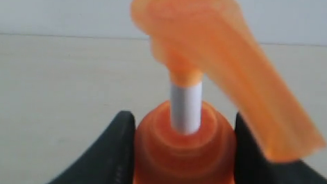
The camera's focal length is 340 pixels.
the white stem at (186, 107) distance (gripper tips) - 25 millimetres
